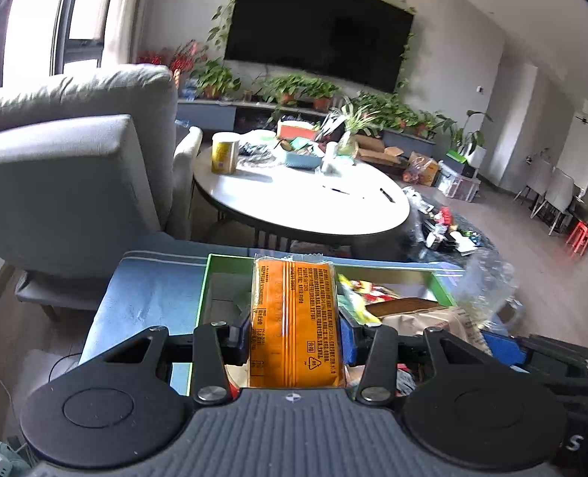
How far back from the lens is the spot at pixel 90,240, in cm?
43.8 cm
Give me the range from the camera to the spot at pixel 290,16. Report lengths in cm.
176.9 cm
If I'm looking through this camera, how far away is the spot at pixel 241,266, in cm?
28.3 cm
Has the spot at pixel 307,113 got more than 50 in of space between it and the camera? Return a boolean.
true
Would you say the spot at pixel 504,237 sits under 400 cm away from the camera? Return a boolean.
true
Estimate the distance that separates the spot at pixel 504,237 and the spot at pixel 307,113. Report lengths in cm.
213.0 cm
